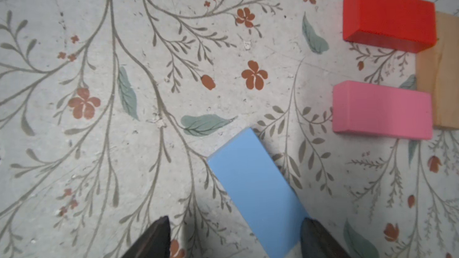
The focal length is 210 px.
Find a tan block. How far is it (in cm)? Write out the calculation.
Position in the image: (442, 59)
Endpoints: (439, 12), (442, 128)
Size in the image = √((442 − 439)² + (128 − 12)²) = 116 px
Physical size ≈ 7.6 cm
Depth = focal length × physical size / size in the image = 210 × 7.6 / 116 = 13.8 cm
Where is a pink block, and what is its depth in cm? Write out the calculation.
Position in the image: (374, 110)
Endpoints: (333, 105), (431, 114)
Size in the image = √((431 − 333)² + (114 − 105)²) = 98 px
Physical size ≈ 6.3 cm
Depth = focal length × physical size / size in the image = 210 × 6.3 / 98 = 13.5 cm
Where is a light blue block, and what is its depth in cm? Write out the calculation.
Position in the image: (263, 196)
Endpoints: (239, 210), (285, 180)
Size in the image = √((285 − 239)² + (210 − 180)²) = 55 px
Physical size ≈ 2.7 cm
Depth = focal length × physical size / size in the image = 210 × 2.7 / 55 = 10.3 cm
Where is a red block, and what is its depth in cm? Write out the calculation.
Position in the image: (387, 19)
Endpoints: (343, 11), (435, 28)
Size in the image = √((435 − 343)² + (28 − 11)²) = 94 px
Physical size ≈ 6.3 cm
Depth = focal length × physical size / size in the image = 210 × 6.3 / 94 = 14.1 cm
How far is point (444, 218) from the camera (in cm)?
14.3
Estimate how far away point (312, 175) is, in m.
0.129
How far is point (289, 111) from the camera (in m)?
0.131
